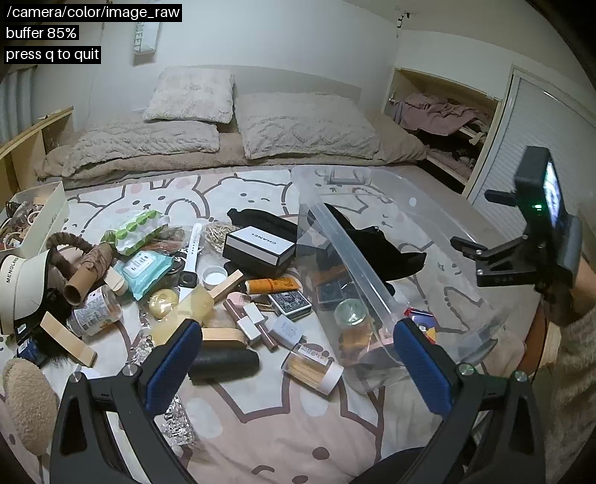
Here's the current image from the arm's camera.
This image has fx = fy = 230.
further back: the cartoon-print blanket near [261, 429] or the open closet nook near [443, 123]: the open closet nook
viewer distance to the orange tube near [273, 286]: 39.8cm
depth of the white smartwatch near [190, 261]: 42.6cm
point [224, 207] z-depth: 59.6cm
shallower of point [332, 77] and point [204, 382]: point [204, 382]
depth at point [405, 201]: 44.4cm
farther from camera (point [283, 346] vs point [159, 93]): point [159, 93]
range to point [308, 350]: 30.6cm
